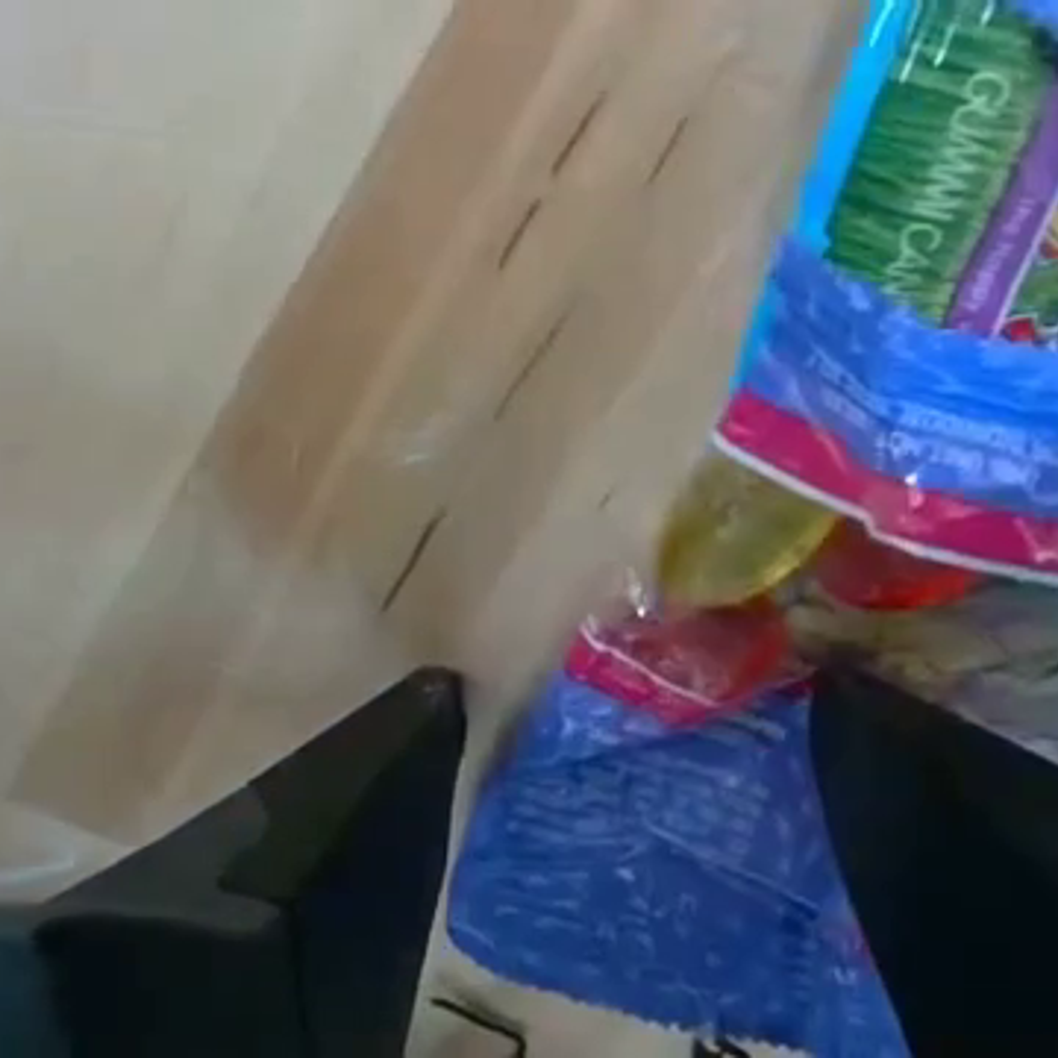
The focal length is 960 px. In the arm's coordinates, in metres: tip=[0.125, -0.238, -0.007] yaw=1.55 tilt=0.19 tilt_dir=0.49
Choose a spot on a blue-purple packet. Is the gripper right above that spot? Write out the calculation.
Blue-purple packet: at (636, 836)
Going straight down, the gripper lands at: (637, 704)
Error right in the image ≈ 0.000 m
Error up in the image ≈ -0.017 m
Image right, in the arm's axes = (cos(yaw), sin(yaw)) = (cos(1.55), sin(1.55)) = (0.021, 1.000)
Image up, in the arm's axes = (-sin(yaw), cos(yaw)) = (-1.000, 0.021)
Move = error right × image right + error up × image up = 0.000 × (0.021, 1.000) + (-0.017) × (-1.000, 0.021) = (0.017, 0.000) m
Goal = tip + move = (0.125, -0.238) + (0.017, 0.000) = (0.142, -0.238) m
Length of the move = √(0.017² + 0.000²) = 0.017 m
Lined up (within 0.02 m)? 0.017 < 0.02, so yes
